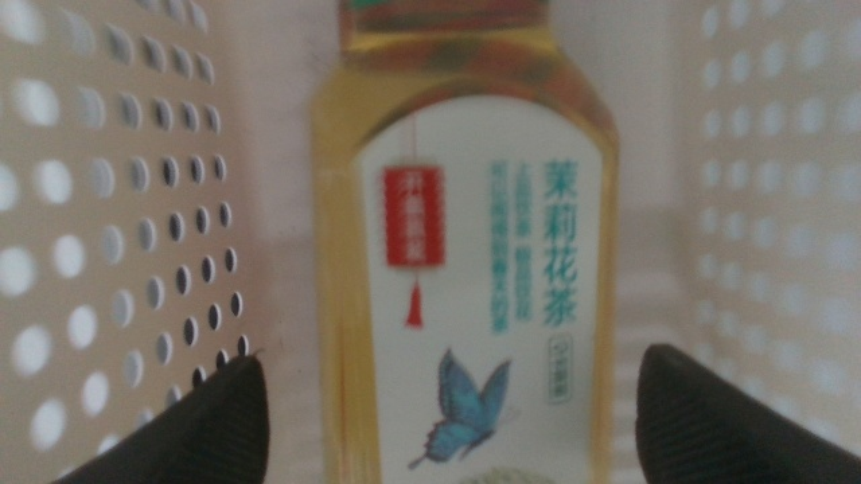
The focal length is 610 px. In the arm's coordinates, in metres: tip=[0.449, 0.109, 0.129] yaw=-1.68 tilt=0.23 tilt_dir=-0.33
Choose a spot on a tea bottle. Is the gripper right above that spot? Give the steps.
Tea bottle: at (463, 256)
Spot straight below the gripper: (442, 360)
Error right in the image ≈ 0.006 m
Error up in the image ≈ 0.025 m
Image right, in the arm's axes = (cos(yaw), sin(yaw)) = (cos(-1.68), sin(-1.68)) = (-0.109, -0.994)
Image up, in the arm's axes = (-sin(yaw), cos(yaw)) = (0.994, -0.109)
Move = error right · image right + error up · image up = 0.006 · (-0.109, -0.994) + 0.025 · (0.994, -0.109) = (0.024, -0.009) m
Goal = tip + move = (0.449, 0.109) + (0.024, -0.009) = (0.473, 0.100) m
Length of the move = √(0.024² + (-0.009)²) = 0.026 m
Lined up (within 0.02 m)? 0.026 ≥ 0.02, so no
